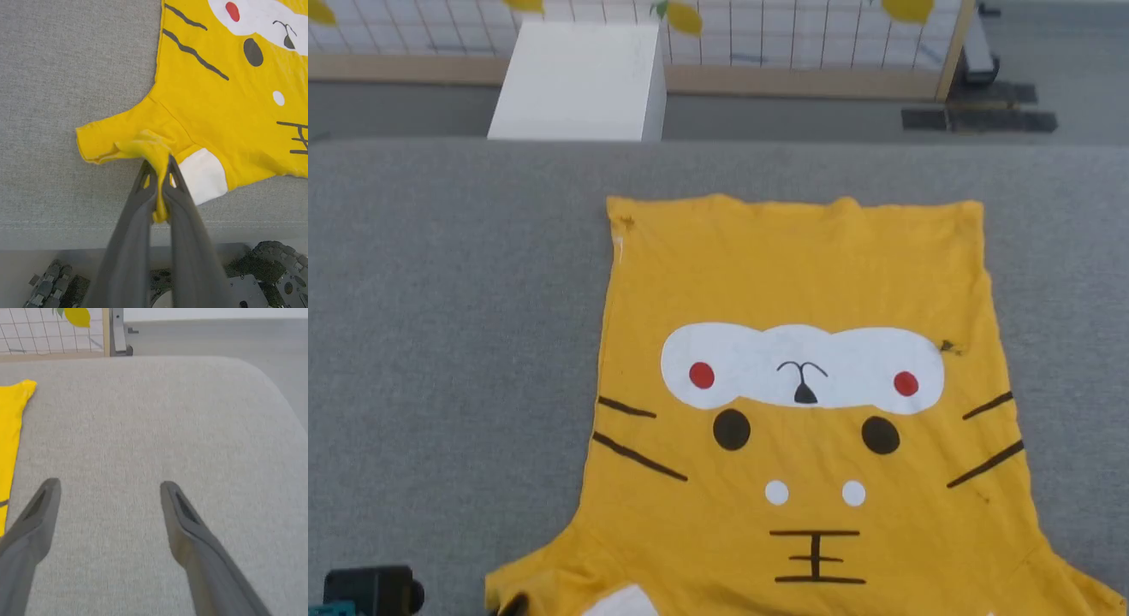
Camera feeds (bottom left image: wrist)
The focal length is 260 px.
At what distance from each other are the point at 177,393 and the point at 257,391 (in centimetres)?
12.5

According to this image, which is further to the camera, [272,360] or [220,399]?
[272,360]

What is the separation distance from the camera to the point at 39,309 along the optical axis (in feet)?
2.484

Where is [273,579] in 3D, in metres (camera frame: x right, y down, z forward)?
(0.113, 0.113, 0.270)

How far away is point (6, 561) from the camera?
0.204 ft

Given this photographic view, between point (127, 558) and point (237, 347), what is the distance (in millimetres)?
1091

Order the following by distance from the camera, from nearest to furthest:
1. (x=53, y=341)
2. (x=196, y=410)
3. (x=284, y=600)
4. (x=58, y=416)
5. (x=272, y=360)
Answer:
(x=284, y=600)
(x=58, y=416)
(x=196, y=410)
(x=53, y=341)
(x=272, y=360)

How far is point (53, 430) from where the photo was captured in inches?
12.59

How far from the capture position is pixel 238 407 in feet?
1.301

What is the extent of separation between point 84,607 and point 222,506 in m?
0.176

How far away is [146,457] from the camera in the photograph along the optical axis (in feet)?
1.044

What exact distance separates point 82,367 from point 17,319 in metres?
0.571

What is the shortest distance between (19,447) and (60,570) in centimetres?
16.0

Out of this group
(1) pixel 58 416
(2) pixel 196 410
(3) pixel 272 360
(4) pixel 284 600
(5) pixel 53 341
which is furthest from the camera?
(3) pixel 272 360

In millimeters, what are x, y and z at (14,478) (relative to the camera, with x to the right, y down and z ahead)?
(-159, 20, 273)

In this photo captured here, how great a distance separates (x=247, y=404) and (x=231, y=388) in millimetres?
38

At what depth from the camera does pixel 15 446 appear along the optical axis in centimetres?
29.2

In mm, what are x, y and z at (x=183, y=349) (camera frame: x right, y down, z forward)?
(115, -448, 1069)

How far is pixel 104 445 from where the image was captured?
0.317m

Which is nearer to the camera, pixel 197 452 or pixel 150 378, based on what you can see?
pixel 197 452

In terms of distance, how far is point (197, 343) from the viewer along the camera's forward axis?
110.7cm

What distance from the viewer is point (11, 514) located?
0.250 meters
